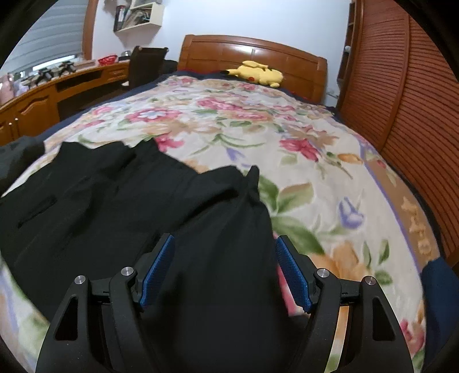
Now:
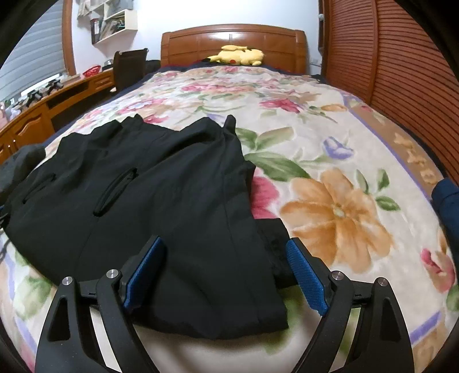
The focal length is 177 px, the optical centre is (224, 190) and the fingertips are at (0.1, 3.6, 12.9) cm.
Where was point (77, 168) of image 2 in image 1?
[85, 209]
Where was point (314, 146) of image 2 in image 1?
[331, 212]
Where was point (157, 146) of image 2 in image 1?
[179, 199]
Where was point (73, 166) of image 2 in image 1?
[78, 198]
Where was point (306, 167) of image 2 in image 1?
[322, 241]
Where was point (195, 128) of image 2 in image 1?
[220, 183]
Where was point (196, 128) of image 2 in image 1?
[221, 183]
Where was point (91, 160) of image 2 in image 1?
[100, 197]
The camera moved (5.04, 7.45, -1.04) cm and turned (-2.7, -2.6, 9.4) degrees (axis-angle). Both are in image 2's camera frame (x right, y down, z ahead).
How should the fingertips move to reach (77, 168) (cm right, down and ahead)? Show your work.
Match in image 1: (85, 209)
Lens distortion: too large to triangulate
Depth: about 18.9 cm
Right of the camera: about -21.3 cm
Down from the camera: about -3.1 cm
Offset = (right, down, depth) - fingertips = (-21.3, -3.1, 18.9) - (0.1, 3.6, 12.9) = (-21.4, -6.7, 6.0) cm
If I closed now, would that point be between the fingertips? no
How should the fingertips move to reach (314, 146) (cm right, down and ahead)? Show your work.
Match in image 1: (331, 212)
Lens distortion: too large to triangulate
Depth: about 28.9 cm
Right of the camera: about 16.5 cm
Down from the camera: about -8.1 cm
Offset = (right, down, depth) - fingertips = (16.5, -8.1, 28.9) - (0.1, 3.6, 12.9) = (16.4, -11.7, 16.0) cm
If I closed now, would that point be between the fingertips? no
